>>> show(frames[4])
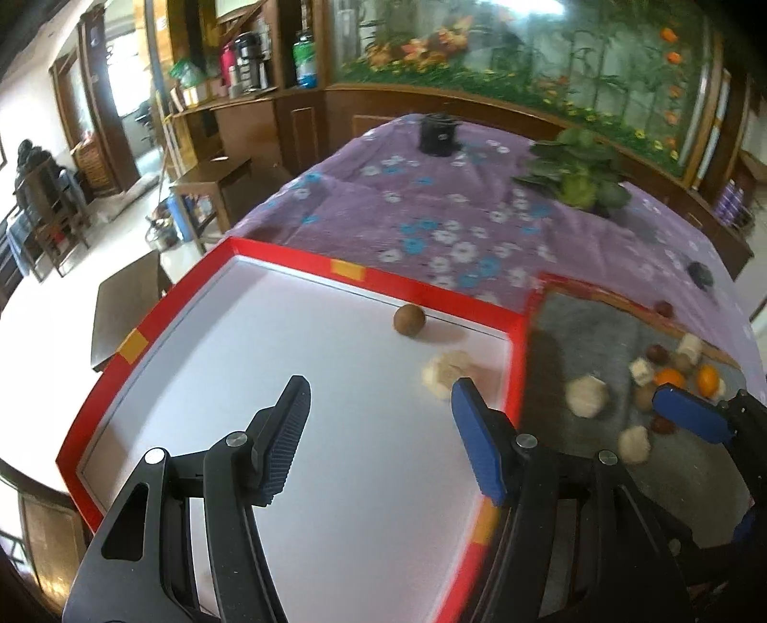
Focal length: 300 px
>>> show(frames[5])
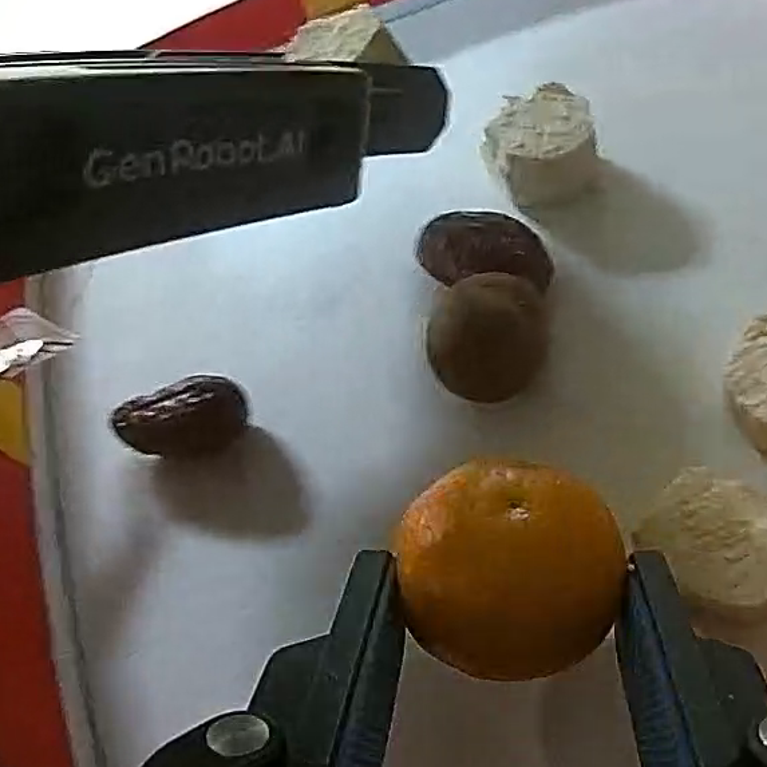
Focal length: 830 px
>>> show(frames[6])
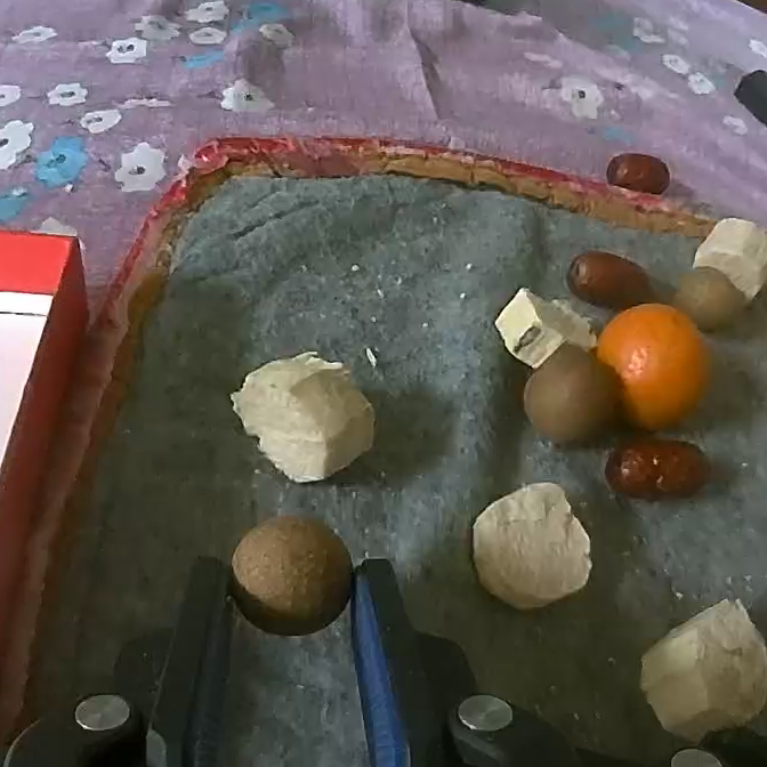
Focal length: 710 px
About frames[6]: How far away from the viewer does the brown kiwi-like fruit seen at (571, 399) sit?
about 16.5 centimetres
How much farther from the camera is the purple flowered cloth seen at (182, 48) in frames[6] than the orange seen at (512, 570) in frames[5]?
18.5 centimetres
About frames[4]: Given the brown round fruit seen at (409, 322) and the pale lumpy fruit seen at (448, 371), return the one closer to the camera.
the pale lumpy fruit
